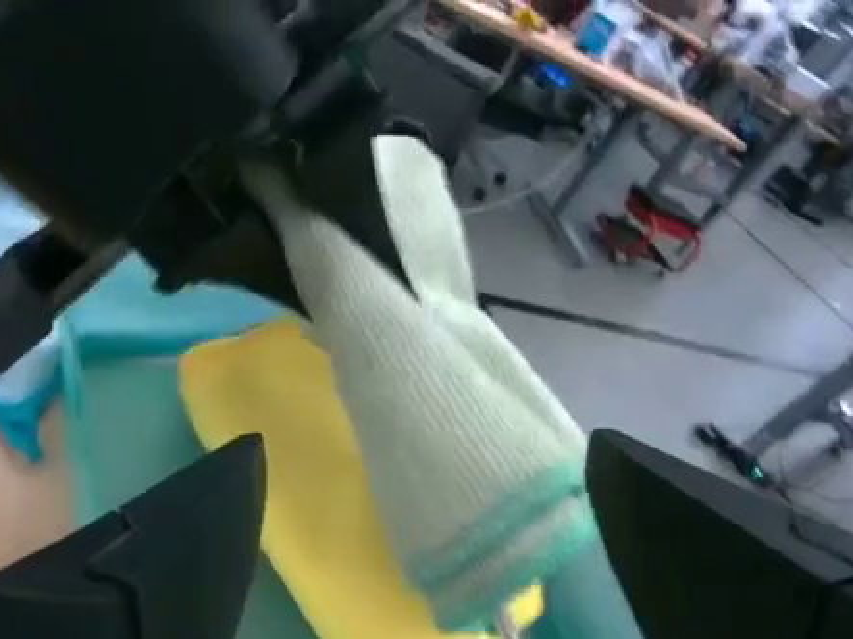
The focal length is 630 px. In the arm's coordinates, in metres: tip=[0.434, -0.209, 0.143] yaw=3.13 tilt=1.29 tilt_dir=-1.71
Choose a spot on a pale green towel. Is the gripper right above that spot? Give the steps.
Pale green towel: at (439, 412)
Spot straight below the gripper: below the image
Error right in the image ≈ 0.012 m
Error up in the image ≈ 0.025 m
Image right, in the arm's axes = (cos(yaw), sin(yaw)) = (cos(3.13), sin(3.13)) = (-1.000, 0.012)
Image up, in the arm's axes = (-sin(yaw), cos(yaw)) = (-0.012, -1.000)
Move = error right × image right + error up × image up = 0.012 × (-1.000, 0.012) + 0.025 × (-0.012, -1.000) = (-0.012, -0.025) m
New position = tip + move = (0.434, -0.209) + (-0.012, -0.025) = (0.422, -0.234) m
Distance to move = √((-0.012)² + (-0.025)²) = 0.028 m
Lined up (within 0.02 m)? 0.028 ≥ 0.02, so no
